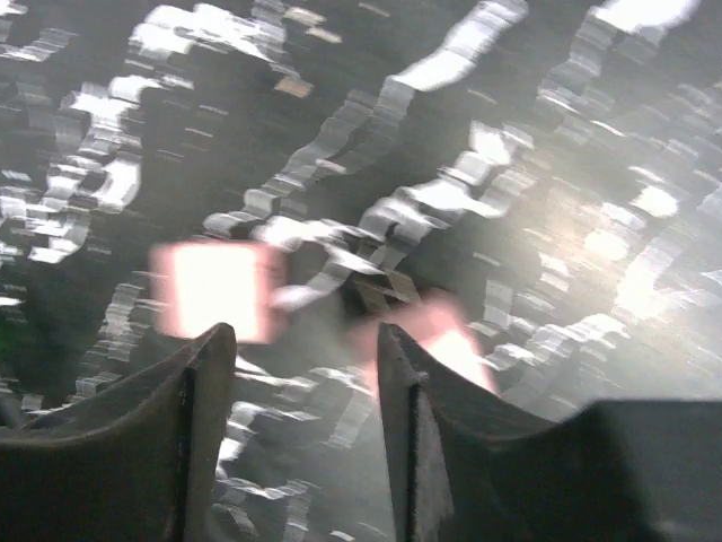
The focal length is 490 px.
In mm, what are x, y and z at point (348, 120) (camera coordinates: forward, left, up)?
(208, 6, 64)

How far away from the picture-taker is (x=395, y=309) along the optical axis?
21.3 centimetres

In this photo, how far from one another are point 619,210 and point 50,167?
26.8 centimetres

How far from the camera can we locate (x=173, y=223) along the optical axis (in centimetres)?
23.3

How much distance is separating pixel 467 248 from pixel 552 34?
86 mm

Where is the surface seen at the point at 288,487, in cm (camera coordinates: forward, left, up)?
(23.5, 3.6, -10.5)

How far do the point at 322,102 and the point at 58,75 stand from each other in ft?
0.469

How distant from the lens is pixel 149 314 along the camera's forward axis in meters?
0.242

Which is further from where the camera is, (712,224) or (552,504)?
(712,224)

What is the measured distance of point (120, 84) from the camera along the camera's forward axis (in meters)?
0.231

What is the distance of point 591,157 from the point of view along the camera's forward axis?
7.47 inches

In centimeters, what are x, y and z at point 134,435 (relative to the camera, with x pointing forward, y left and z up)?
(7.0, 3.3, -2.4)

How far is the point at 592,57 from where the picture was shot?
18.6cm

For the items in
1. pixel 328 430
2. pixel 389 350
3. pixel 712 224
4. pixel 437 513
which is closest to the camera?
pixel 437 513

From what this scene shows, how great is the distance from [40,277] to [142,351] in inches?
2.92

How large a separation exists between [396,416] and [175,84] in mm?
194

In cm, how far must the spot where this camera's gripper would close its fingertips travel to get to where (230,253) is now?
8.1

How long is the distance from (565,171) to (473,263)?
1.94 inches

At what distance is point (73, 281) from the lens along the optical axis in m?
0.250

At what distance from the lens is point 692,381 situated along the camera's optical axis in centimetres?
19.1

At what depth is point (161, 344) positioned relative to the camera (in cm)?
24.2

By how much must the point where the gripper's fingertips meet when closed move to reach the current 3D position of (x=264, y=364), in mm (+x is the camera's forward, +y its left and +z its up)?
(82, 28, -25)

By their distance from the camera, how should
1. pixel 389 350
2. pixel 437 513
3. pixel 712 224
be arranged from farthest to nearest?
pixel 712 224 > pixel 389 350 > pixel 437 513

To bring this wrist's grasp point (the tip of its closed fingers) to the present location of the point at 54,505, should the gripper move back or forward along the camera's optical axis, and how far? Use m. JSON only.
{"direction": "back", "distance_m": 0.095}

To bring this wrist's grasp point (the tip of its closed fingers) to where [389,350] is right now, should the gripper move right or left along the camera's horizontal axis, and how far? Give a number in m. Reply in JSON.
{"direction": "right", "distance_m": 0.024}

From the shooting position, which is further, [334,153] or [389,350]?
[334,153]
